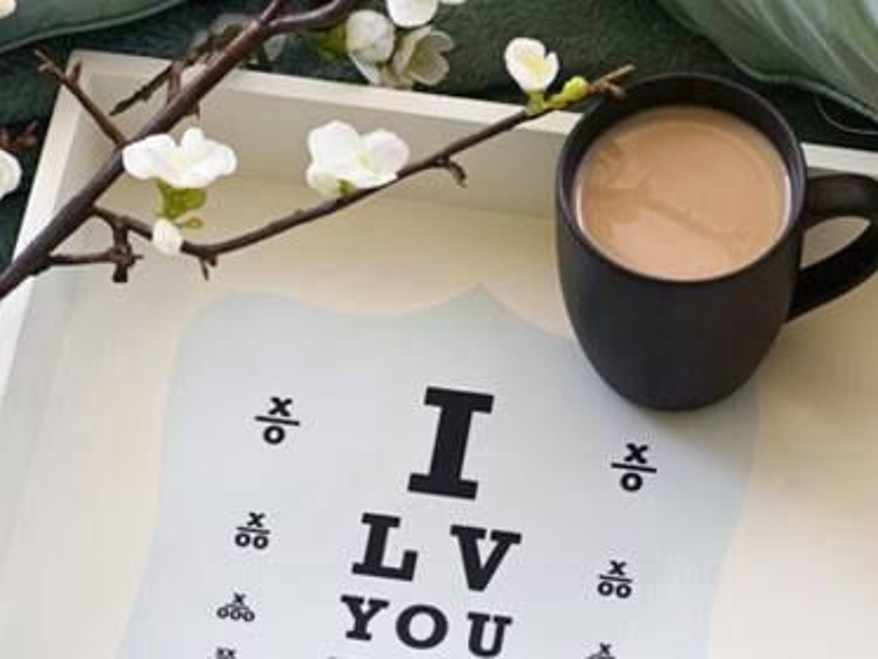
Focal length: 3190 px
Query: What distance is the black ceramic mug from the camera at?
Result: 112.5 cm
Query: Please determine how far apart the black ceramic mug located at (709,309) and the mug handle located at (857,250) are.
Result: 7.2 cm
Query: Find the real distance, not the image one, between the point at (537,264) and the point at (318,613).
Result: 17.1 cm
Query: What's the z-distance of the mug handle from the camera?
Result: 116.1 cm
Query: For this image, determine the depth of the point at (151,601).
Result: 116.8 cm
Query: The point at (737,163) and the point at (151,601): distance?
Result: 26.6 cm
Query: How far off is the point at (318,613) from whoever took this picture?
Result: 116.4 cm
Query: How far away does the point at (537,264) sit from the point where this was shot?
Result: 123.4 cm
